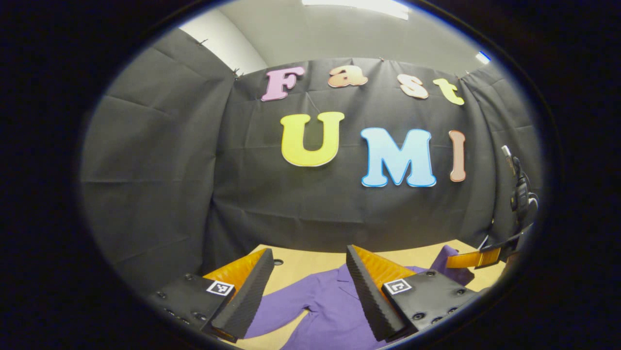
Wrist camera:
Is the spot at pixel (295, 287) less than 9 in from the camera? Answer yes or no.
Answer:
No
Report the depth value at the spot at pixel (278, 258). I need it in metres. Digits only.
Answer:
0.63
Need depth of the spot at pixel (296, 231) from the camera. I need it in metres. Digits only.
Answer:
0.78
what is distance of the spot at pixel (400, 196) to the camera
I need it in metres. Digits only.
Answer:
0.65
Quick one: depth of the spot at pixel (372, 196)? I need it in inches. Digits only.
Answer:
27
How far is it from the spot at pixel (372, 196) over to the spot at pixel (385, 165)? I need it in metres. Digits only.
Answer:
0.18
